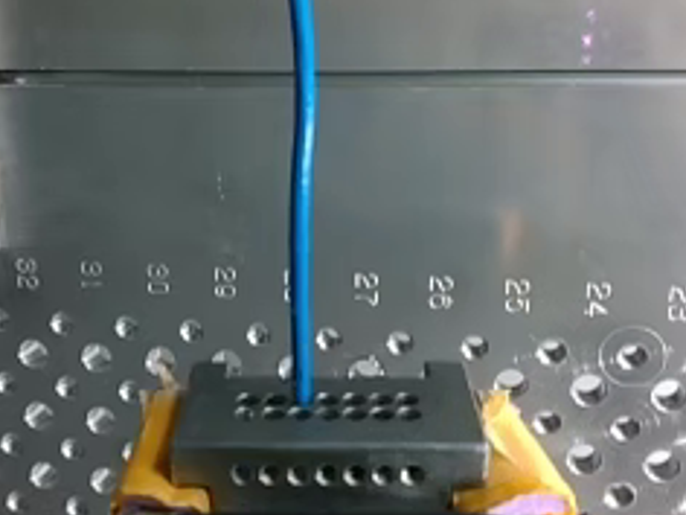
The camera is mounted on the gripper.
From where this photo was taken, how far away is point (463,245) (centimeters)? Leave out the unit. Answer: 23.1
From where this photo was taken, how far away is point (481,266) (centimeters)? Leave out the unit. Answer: 23.1
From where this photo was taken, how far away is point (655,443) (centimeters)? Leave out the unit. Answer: 23.5
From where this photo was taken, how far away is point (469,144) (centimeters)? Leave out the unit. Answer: 22.4
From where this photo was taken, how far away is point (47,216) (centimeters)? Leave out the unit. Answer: 24.7
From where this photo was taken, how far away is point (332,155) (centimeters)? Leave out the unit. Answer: 23.1
